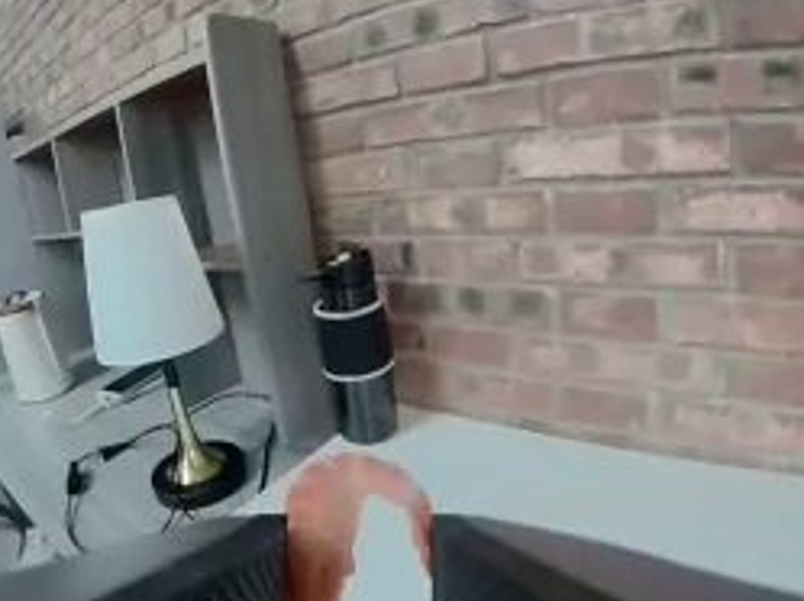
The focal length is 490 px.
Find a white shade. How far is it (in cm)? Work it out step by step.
Position in the image: (143, 279)
Opposite edges: (133, 206), (164, 361)
Span in the image = √((164 - 133)² + (361 - 206)²) = 158 px
Real span ≈ 17.4 cm
Distance from the camera = focal length · real span / span in the image = 490 · 17.4 / 158 = 54.0 cm
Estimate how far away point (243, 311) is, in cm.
86.0
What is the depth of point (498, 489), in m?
0.504
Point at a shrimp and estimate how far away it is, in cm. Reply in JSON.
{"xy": [324, 508], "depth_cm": 11.8}
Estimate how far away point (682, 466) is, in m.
0.469
